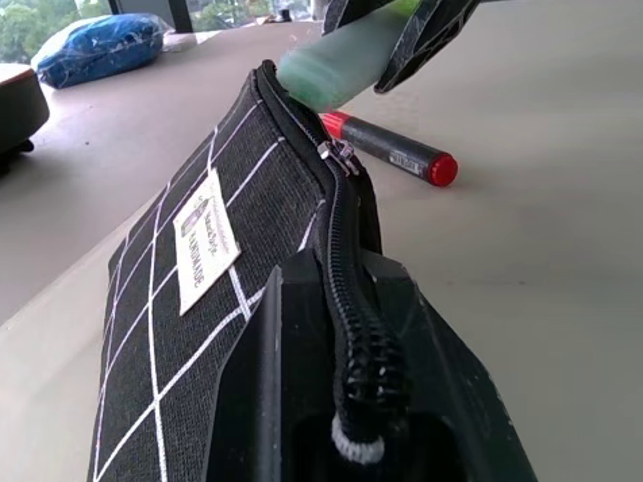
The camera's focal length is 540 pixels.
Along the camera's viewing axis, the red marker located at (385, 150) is three hundred seven millimetres out.
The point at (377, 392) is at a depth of sixty-two millimetres.
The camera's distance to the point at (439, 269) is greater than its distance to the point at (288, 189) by one hundred millimetres.
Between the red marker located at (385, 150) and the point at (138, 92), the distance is three hundred fifty-eight millimetres.
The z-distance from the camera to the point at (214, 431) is sixty-three millimetres.
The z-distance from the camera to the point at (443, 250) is two hundred forty-four millimetres.
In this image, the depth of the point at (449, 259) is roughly two hundred thirty-eight millimetres.
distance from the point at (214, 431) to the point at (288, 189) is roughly seventy-nine millimetres
